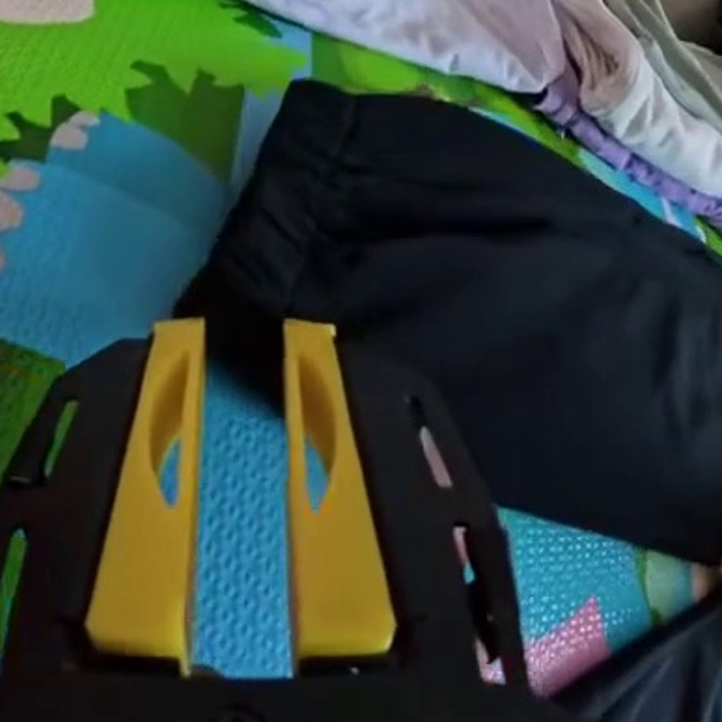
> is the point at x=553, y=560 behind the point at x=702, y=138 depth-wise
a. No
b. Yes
a
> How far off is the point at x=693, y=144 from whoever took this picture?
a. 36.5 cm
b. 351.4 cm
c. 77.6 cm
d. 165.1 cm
a
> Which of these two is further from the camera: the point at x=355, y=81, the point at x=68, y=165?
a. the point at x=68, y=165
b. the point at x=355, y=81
b
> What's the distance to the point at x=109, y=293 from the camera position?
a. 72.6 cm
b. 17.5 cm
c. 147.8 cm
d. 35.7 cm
b
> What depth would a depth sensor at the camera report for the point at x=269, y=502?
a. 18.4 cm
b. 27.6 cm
a
